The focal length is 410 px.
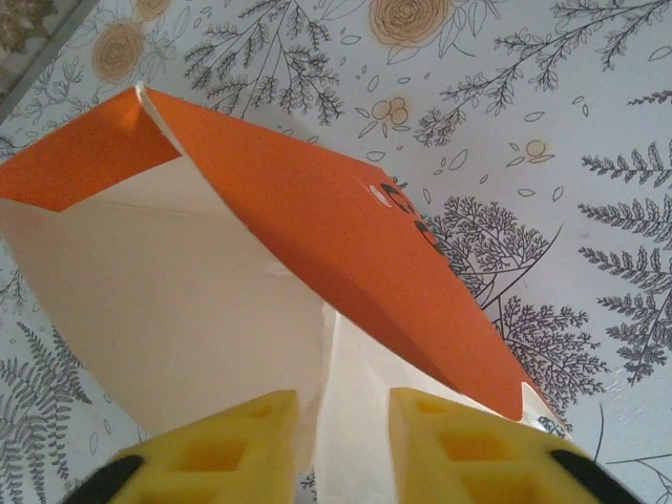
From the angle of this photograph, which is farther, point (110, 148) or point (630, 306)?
point (630, 306)

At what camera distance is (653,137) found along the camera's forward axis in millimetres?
162

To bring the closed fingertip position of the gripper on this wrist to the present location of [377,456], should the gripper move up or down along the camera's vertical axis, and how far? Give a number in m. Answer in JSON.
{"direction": "down", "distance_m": 0.055}

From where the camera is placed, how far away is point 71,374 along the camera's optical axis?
0.240m

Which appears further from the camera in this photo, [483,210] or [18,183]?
[483,210]

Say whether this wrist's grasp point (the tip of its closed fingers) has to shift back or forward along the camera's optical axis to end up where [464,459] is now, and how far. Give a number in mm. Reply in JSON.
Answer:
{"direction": "back", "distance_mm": 20}

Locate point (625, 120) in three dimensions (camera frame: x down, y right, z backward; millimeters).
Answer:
(-54, 117, -166)

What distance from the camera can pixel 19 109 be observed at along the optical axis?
0.277 m

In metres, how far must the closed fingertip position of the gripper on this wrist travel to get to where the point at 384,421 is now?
0.100

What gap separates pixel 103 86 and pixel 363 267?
24.9 cm

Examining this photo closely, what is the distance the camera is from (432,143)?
0.621ft

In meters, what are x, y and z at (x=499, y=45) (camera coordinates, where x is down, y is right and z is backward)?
(-0.093, 0.073, -0.184)

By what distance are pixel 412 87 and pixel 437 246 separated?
3.06 inches

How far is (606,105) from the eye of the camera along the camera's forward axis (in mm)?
169

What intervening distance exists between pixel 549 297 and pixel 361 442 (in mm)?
103

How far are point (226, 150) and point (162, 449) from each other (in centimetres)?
5.4

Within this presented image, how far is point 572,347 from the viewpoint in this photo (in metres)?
0.164

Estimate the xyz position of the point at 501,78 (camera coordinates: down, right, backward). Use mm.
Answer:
(-78, 73, -183)

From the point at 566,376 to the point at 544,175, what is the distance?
0.273 feet

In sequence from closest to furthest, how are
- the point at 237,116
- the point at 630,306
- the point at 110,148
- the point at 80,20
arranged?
the point at 110,148, the point at 630,306, the point at 237,116, the point at 80,20

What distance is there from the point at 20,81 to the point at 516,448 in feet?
1.196

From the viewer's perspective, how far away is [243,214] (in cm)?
7.0

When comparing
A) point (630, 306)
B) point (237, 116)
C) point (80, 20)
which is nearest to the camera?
point (630, 306)

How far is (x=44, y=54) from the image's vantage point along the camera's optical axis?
27.9 cm

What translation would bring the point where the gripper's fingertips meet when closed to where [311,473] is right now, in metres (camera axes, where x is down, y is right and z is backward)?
(0.068, -0.014, -0.098)

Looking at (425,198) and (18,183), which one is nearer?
(18,183)

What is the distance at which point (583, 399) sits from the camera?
16.1 cm
